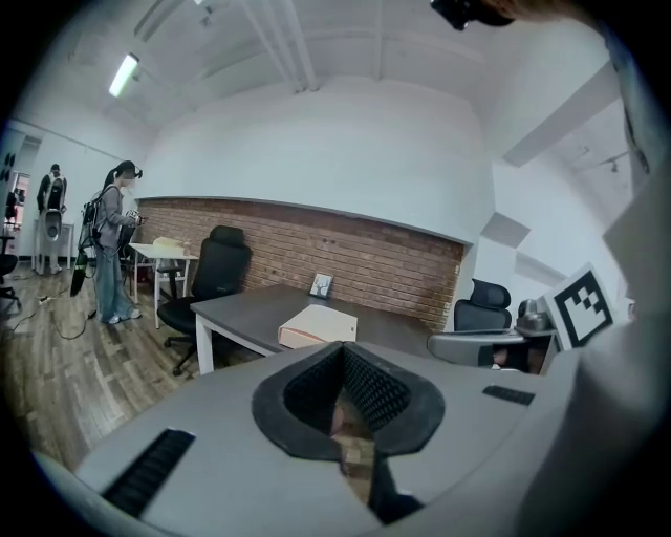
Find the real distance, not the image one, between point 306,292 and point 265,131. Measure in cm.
157.9 centimeters

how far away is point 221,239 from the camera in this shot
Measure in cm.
122.7 centimeters

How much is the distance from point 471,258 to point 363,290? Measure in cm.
84.3 centimeters

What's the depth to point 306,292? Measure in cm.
122.5 centimeters

